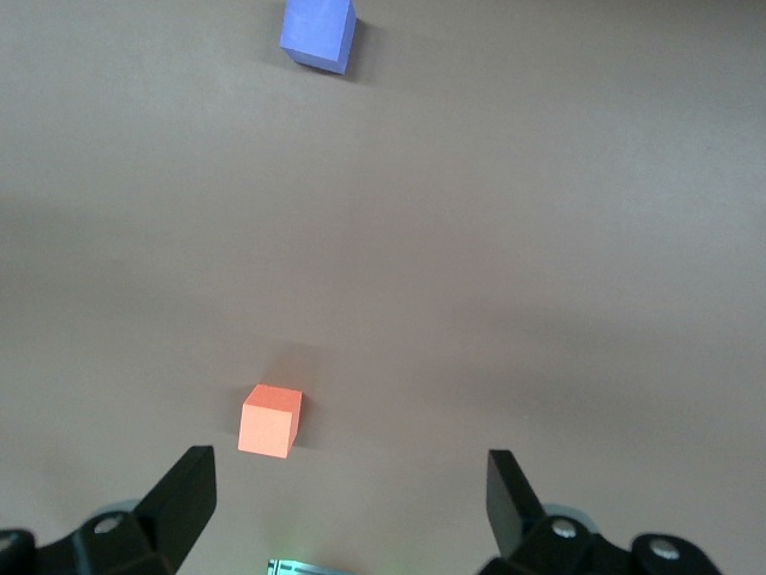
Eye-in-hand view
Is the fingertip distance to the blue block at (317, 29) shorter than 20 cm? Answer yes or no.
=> no
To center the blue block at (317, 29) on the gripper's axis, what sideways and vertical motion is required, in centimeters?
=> left 5.3 cm, up 27.8 cm
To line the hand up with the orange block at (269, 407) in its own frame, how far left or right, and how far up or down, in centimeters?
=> left 12.6 cm, down 12.8 cm
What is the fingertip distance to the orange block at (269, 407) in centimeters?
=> 42.4 cm
